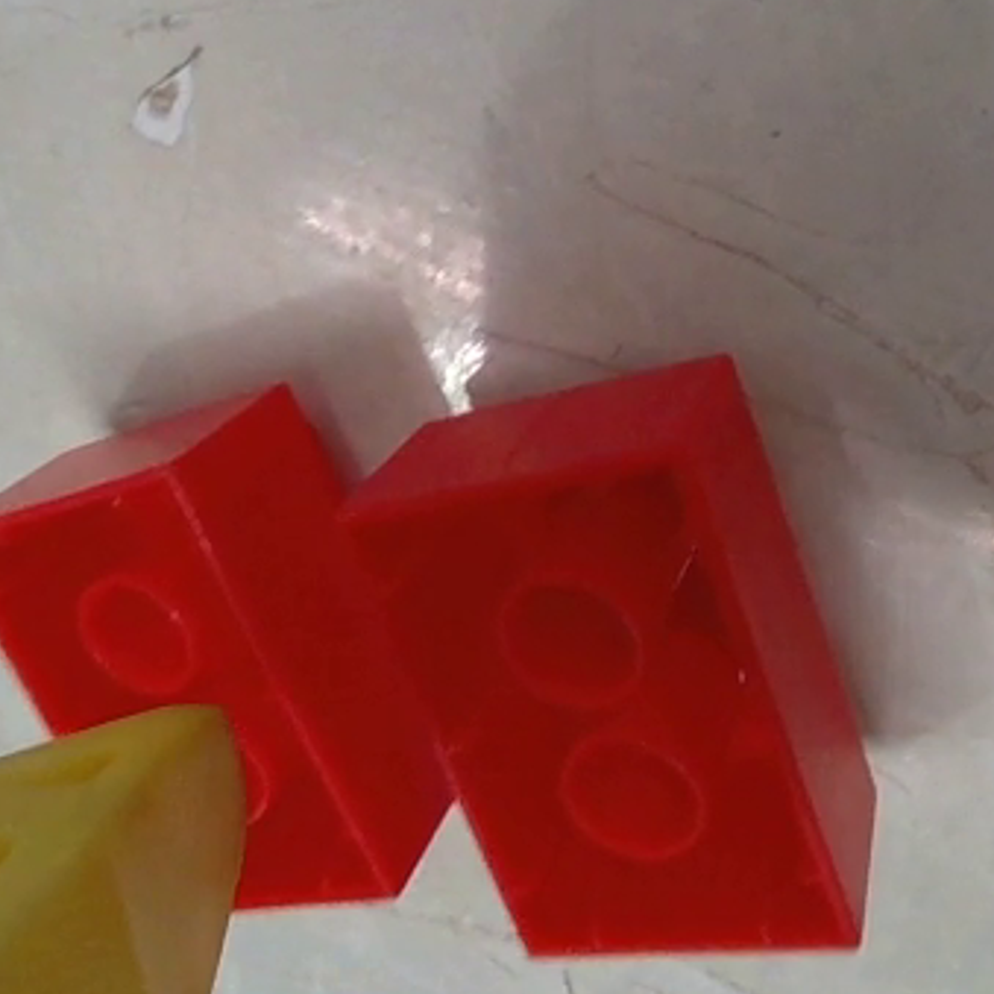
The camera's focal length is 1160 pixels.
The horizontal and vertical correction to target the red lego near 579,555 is 4 millimetres left and 16 millimetres up.
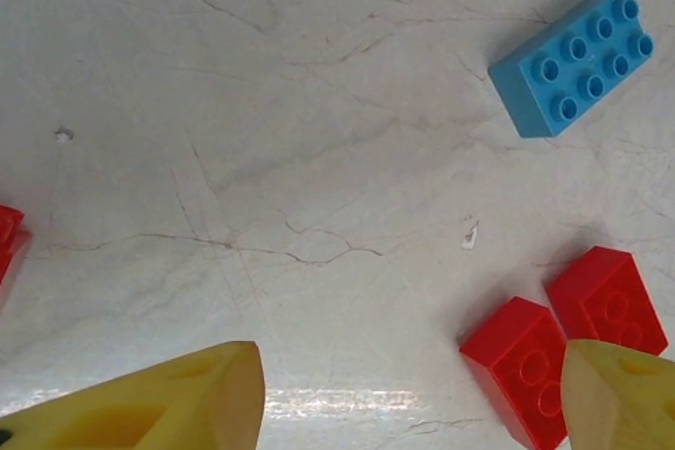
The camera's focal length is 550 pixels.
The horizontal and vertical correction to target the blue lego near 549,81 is 50 millimetres right and 13 millimetres up.
